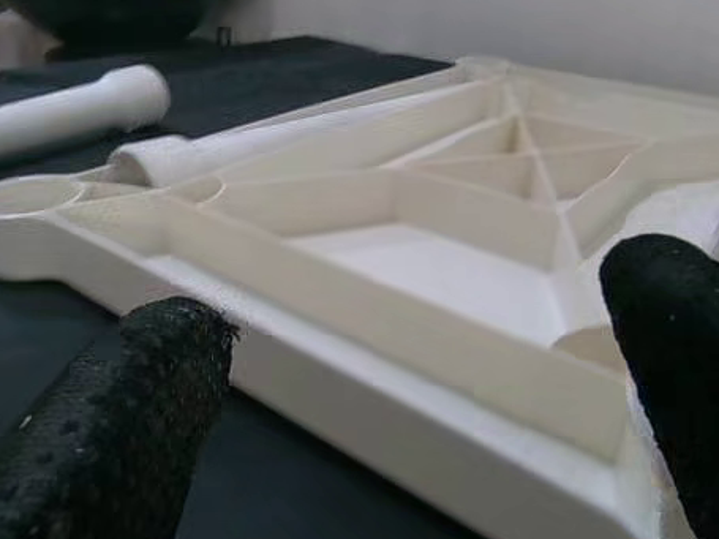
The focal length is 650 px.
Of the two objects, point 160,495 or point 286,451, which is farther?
point 286,451

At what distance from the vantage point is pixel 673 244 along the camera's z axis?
9.1cm

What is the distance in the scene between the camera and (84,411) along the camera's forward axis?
0.068 metres

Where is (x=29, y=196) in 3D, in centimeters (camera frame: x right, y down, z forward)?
(-17.1, -3.8, 33.4)

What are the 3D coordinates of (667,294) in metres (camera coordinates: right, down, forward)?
(0.041, 0.003, 0.083)

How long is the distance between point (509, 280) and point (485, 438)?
143 mm

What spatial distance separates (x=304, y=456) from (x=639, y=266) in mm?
159

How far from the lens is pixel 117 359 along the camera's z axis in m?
0.077

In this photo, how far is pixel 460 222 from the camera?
358 millimetres

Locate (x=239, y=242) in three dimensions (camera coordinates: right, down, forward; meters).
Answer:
(-0.057, -0.013, 0.306)

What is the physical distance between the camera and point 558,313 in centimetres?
29.0

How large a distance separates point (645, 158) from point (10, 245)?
15.13 inches

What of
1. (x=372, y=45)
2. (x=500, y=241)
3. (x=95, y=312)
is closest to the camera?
(x=95, y=312)

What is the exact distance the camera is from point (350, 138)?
0.437 meters

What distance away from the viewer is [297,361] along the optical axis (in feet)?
0.751

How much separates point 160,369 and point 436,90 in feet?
1.721

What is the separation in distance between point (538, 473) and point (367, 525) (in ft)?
0.182

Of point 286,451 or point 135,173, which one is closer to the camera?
point 286,451

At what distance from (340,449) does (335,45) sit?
75.3 centimetres

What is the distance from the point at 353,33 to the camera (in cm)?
88.7

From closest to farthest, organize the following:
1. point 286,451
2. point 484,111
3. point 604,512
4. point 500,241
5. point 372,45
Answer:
point 604,512 < point 286,451 < point 500,241 < point 484,111 < point 372,45

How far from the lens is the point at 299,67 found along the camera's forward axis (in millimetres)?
754
